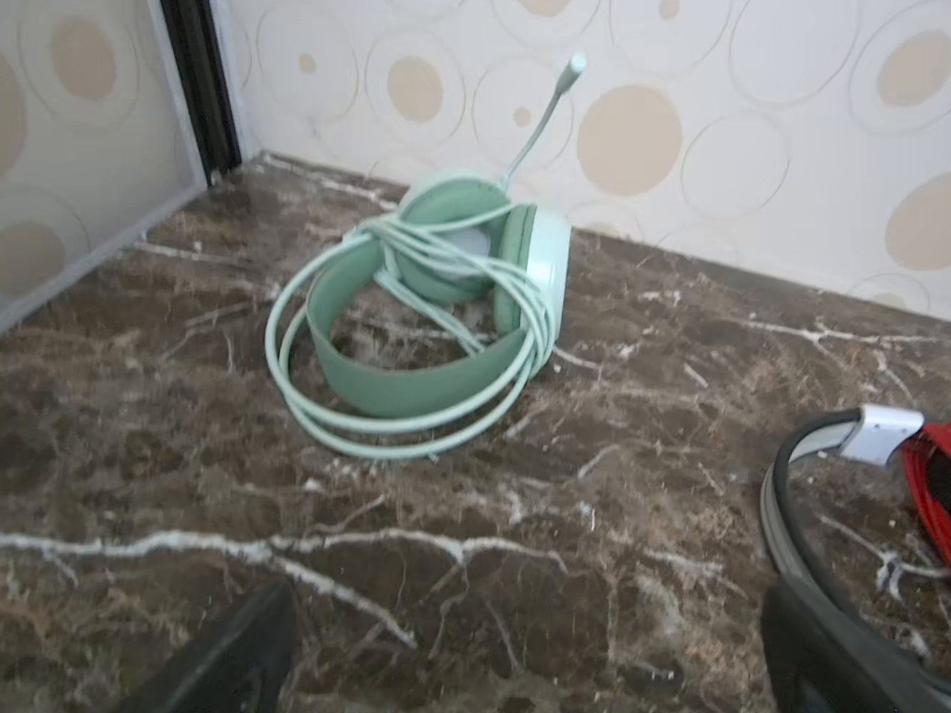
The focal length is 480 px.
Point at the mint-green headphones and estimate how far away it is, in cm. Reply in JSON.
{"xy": [424, 263], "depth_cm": 33.6}
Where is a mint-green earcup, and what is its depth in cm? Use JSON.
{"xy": [456, 198], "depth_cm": 34.6}
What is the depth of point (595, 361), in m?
0.388
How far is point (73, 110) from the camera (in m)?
0.388
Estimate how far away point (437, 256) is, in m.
0.331
